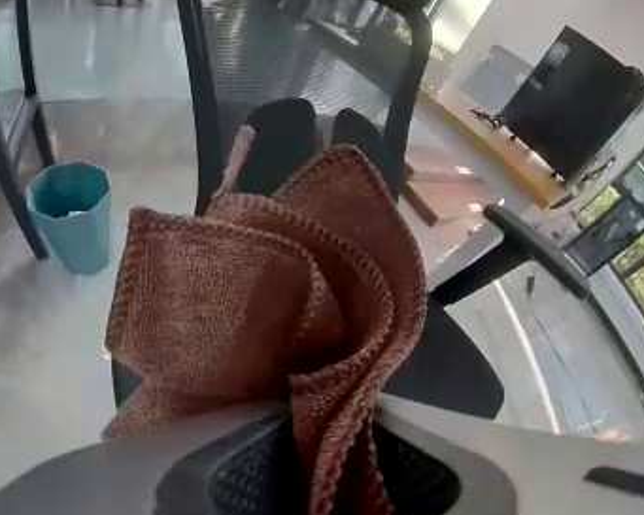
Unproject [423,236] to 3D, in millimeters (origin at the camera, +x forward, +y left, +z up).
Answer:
(1641, -608, 124)

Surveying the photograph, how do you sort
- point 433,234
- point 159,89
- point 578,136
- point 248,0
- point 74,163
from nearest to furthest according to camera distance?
point 248,0 → point 74,163 → point 578,136 → point 159,89 → point 433,234

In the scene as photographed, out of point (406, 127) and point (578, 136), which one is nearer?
point (406, 127)

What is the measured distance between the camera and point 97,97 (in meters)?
0.808

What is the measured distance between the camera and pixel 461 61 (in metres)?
2.985

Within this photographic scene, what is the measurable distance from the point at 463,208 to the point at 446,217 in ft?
0.965

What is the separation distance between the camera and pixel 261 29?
13.16 inches

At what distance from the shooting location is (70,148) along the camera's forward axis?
2.838ft

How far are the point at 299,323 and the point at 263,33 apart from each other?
425 millimetres

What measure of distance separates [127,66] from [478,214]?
2361mm

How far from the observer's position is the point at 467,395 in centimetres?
49.3

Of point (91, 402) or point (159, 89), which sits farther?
point (159, 89)

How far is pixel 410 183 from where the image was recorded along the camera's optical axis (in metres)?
1.819

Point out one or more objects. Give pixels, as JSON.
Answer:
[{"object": "rust cloth", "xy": [265, 291]}]

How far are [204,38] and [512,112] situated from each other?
3.709 feet

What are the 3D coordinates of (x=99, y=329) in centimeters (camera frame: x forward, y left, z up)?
(67.6, 63.1, -20.5)

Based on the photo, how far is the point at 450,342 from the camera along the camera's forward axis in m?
0.540

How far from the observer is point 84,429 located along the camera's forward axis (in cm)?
51.6
